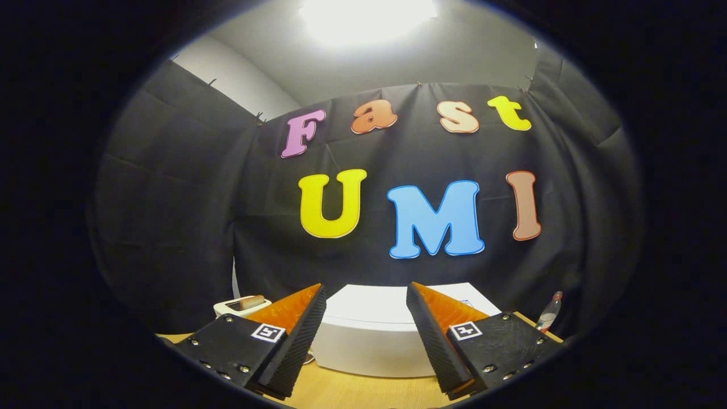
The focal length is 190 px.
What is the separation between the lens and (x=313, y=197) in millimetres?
747

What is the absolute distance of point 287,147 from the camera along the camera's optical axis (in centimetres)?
86.8

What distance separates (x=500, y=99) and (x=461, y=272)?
39.48 inches

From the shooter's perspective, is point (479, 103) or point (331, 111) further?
point (331, 111)

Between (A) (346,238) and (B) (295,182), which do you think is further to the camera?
(B) (295,182)

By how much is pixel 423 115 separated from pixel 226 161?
1038 millimetres

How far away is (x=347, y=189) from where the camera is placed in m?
0.719

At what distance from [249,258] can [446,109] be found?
125.3 centimetres

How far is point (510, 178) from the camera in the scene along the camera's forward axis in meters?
0.538

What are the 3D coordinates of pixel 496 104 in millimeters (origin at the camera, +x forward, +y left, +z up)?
(610, -642, 618)

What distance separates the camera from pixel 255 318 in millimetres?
80

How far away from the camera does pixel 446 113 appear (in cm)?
68.2

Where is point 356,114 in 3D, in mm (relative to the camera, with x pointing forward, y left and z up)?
(811, 57, 558)

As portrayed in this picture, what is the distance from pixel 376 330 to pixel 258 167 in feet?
3.320

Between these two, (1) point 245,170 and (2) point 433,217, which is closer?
(2) point 433,217

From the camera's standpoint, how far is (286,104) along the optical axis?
1538mm

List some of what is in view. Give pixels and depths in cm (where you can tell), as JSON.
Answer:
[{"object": "wooden table", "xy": [352, 392]}, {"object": "white holder", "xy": [241, 307], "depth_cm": 40.1}]

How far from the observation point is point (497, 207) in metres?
0.541
